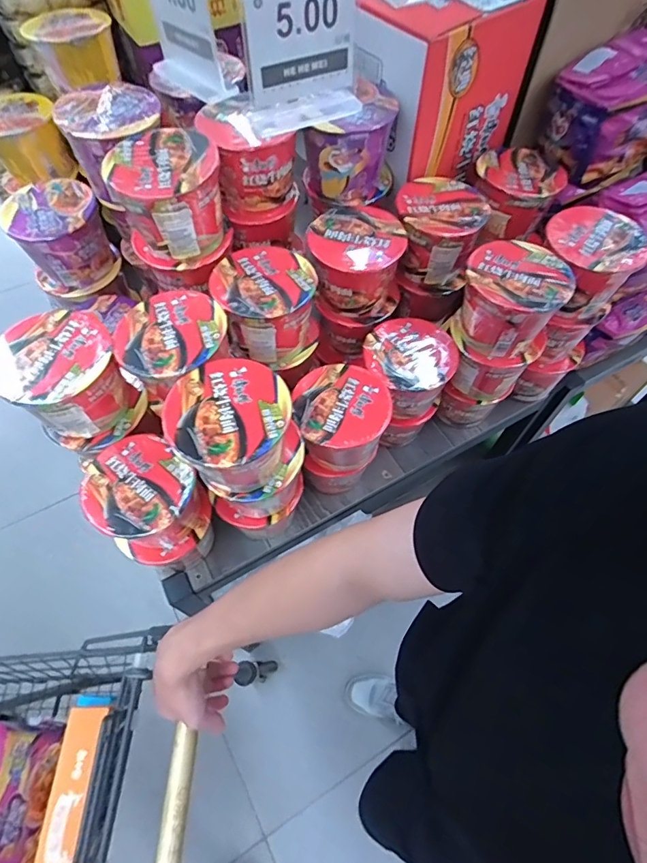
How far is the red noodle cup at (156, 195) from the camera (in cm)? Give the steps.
Edges: (178, 128), (178, 262)
True span: about 16.9 cm
Span in pixels = 262 - 128 = 134 px
Focal length: about 460 px
Distance = focal length * true span / span in pixels = 460 * 16.9 / 134 = 58.0 cm
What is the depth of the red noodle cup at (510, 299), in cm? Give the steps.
Edges: (516, 240), (516, 355)
True span: about 15.4 cm
Span in pixels = 355 - 240 = 115 px
Distance = focal length * true span / span in pixels = 460 * 15.4 / 115 = 61.6 cm
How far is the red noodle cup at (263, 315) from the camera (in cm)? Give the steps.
Edges: (274, 246), (274, 370)
True span: about 16.8 cm
Span in pixels = 370 - 246 = 124 px
Distance = focal length * true span / span in pixels = 460 * 16.8 / 124 = 62.3 cm
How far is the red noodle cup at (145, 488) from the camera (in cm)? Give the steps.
Edges: (79, 492), (206, 493)
True span: about 16.5 cm
Span in pixels = sqrt((206 - 79)^2 + (493 - 492)^2) = 127 px
Distance = focal length * true span / span in pixels = 460 * 16.5 / 127 = 59.8 cm
